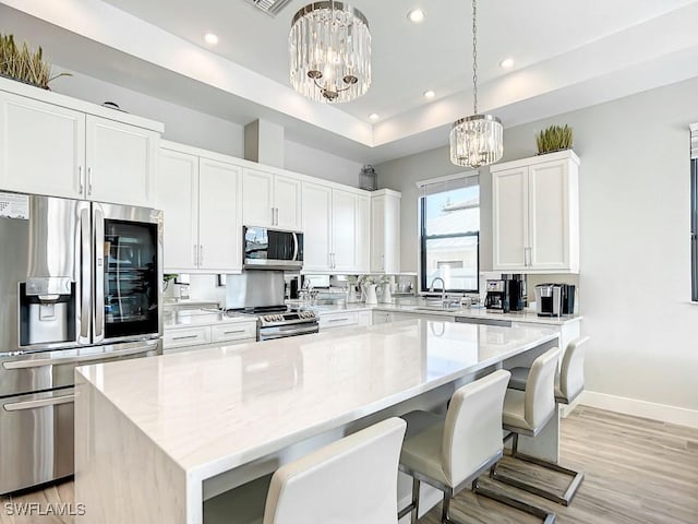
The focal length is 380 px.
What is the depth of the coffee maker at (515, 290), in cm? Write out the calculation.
Edge pixels: (512, 273), (517, 311)
Physical size ≈ 39.7 cm
Size in the image = √((517 - 512)² + (311 - 273)²) = 38 px
Distance = focal length × physical size / size in the image = 380 × 39.7 / 38 = 397.0 cm
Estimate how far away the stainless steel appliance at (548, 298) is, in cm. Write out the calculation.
Edge pixels: (548, 283), (548, 316)
Physical size ≈ 31.1 cm
Size in the image = 316 - 283 = 33 px
Distance = focal length × physical size / size in the image = 380 × 31.1 / 33 = 358.1 cm
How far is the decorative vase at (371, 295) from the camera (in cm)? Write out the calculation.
Edge pixels: (369, 282), (370, 304)
Physical size ≈ 29.4 cm
Size in the image = √((370 - 369)² + (304 - 282)²) = 22 px
Distance = focal length × physical size / size in the image = 380 × 29.4 / 22 = 507.8 cm
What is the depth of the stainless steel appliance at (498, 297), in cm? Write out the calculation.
Edge pixels: (496, 279), (496, 311)
Physical size ≈ 35.0 cm
Size in the image = 311 - 279 = 32 px
Distance = focal length × physical size / size in the image = 380 × 35.0 / 32 = 415.6 cm
